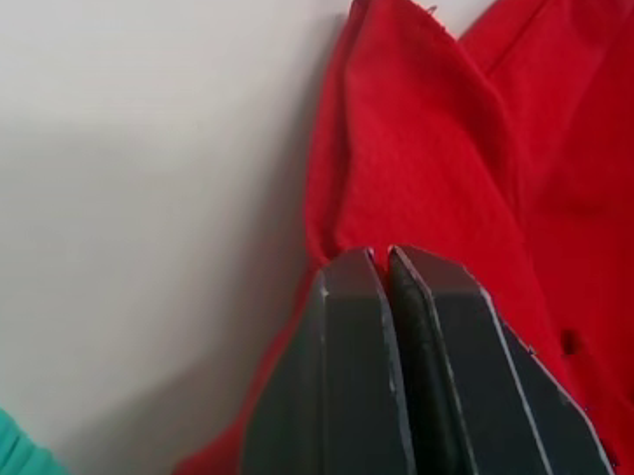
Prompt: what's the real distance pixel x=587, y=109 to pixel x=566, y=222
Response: I get 4.7 cm.

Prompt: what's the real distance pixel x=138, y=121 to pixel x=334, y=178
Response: I get 3.8 cm.

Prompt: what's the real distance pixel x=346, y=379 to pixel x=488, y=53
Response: I get 15.2 cm.

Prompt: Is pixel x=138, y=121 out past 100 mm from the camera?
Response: Yes.

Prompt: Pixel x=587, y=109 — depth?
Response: Roughly 22.8 cm.

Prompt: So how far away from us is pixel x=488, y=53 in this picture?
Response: Somewhere near 19.4 cm.

